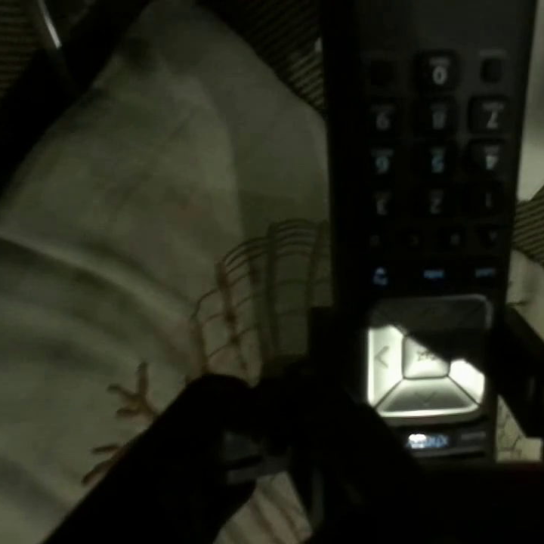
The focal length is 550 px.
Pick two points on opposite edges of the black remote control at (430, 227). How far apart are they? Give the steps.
Physical span ~ 4.7 cm
Edges: (332, 227), (512, 227)
Span in pixels = 512 - 332 = 180 px
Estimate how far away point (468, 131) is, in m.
0.136
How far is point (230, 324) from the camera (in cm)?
25.0
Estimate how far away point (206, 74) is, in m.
0.293
